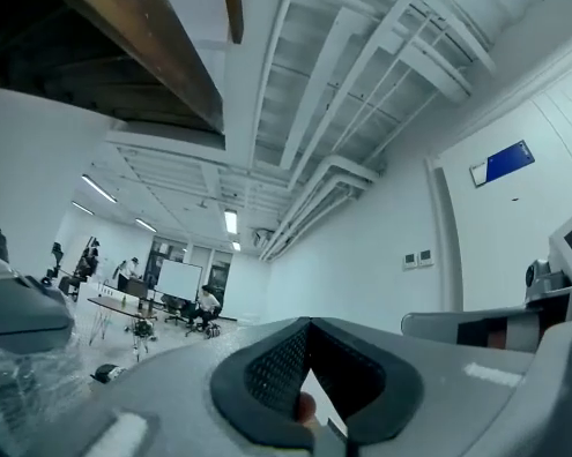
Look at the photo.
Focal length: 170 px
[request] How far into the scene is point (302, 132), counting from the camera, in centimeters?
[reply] Around 110cm.
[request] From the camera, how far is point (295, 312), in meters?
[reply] Around 2.47m.
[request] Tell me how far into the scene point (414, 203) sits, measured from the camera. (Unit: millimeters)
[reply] Around 886mm.
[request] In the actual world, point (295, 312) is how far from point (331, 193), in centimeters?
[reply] Around 181cm.
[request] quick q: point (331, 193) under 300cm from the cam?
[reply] Yes.
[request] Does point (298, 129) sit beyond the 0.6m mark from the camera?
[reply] Yes.
